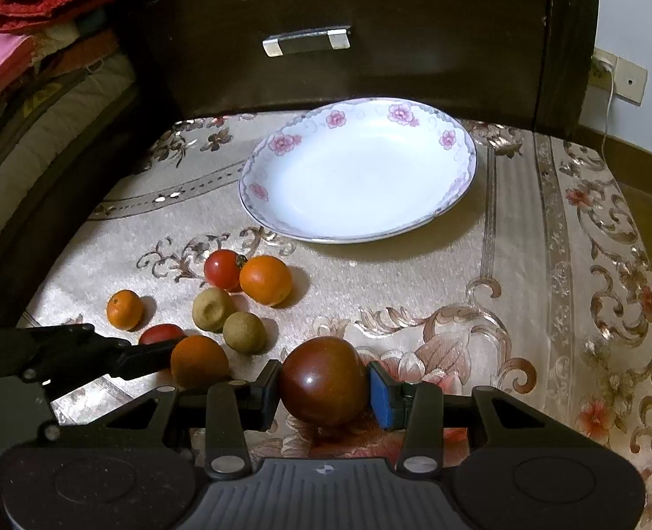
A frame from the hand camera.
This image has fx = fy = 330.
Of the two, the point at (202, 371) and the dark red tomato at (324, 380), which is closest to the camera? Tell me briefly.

The dark red tomato at (324, 380), I think.

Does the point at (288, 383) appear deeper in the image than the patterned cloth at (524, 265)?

No

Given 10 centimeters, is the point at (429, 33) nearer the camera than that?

No

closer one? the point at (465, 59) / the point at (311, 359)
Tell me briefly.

That's the point at (311, 359).

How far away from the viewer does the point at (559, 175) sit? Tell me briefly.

I'd say 22.3 centimeters.

